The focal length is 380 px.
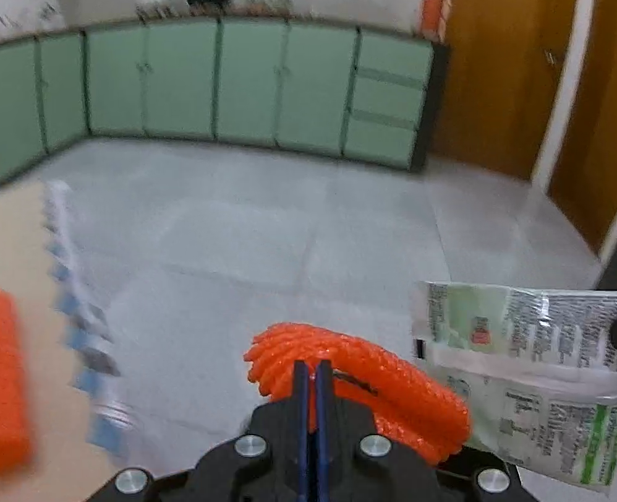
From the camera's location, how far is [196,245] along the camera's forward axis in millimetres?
1213

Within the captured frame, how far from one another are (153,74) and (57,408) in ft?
7.218

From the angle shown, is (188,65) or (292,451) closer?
(292,451)

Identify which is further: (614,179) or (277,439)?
(614,179)

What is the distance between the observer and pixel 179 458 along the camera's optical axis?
60.4 cm

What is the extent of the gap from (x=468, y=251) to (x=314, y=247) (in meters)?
0.616

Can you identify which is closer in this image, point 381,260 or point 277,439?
point 277,439

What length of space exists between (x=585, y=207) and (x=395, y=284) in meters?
1.708

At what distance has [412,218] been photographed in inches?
61.81

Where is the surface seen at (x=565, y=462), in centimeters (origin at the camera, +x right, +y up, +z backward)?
(15.2, -12.1, -16.0)

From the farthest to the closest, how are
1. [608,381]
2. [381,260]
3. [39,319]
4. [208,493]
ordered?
1. [381,260]
2. [39,319]
3. [608,381]
4. [208,493]

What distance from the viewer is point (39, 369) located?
0.171 metres

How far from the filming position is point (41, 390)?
0.160 m

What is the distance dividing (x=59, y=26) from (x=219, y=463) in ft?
10.380

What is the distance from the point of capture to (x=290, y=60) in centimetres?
179.0

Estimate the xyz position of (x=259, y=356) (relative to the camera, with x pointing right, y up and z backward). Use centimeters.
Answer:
(-1.9, -4.2, -14.5)

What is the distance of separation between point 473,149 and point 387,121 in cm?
93.4

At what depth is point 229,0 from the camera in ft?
5.808

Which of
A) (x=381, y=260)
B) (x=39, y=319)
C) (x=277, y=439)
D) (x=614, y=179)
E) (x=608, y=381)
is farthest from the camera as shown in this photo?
(x=614, y=179)

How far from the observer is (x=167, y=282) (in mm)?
1041

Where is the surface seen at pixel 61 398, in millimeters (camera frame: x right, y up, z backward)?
(-132, -75, -160)

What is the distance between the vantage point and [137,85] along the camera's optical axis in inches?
76.32

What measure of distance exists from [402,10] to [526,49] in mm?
890
